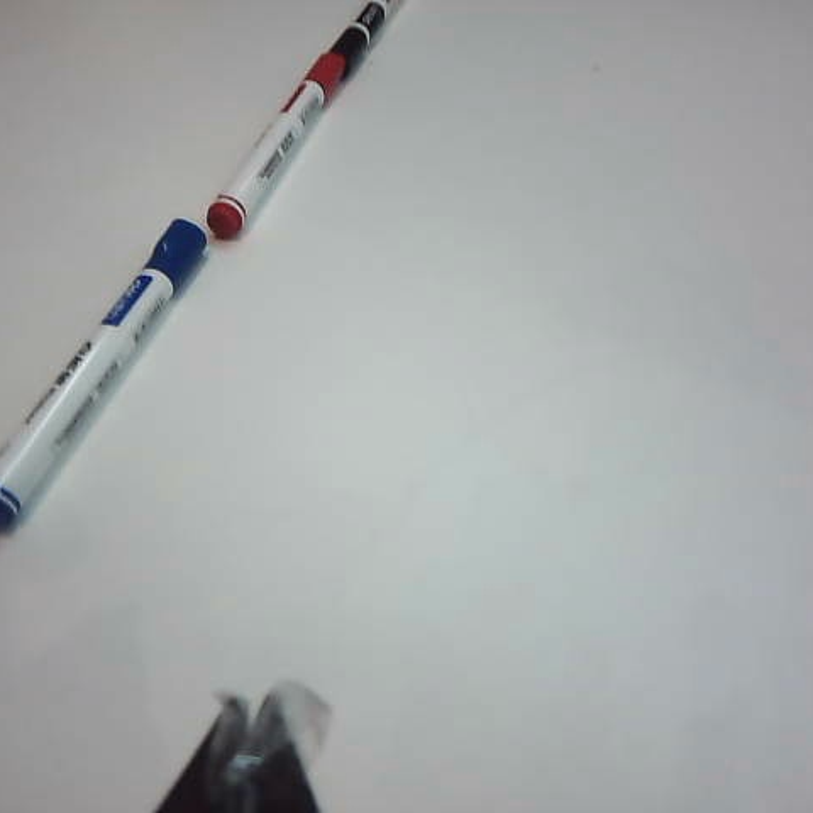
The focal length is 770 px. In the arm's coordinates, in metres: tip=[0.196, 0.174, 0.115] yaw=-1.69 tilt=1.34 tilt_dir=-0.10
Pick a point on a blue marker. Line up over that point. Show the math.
Blue marker: pixel (90, 381)
Where the gripper would land: below the picture
Offset right in the picture: about -0.082 m
Offset up in the picture: about 0.146 m
Picture right, in the arm's axes = (cos(yaw), sin(yaw)) = (cos(-1.69), sin(-1.69)) = (-0.119, -0.993)
Picture up, in the arm's axes = (-sin(yaw), cos(yaw)) = (0.993, -0.119)
Move = offset right * picture right + offset up * picture up = -0.082 * (-0.119, -0.993) + 0.146 * (0.993, -0.119) = (0.155, 0.064) m
Target = tip + move = (0.196, 0.174) + (0.155, 0.064) = (0.351, 0.238) m
Distance to move = sqrt(0.155^2 + 0.064^2) = 0.168 m
Lined up before moving (within 0.02 m)? 0.168 >= 0.02, so no
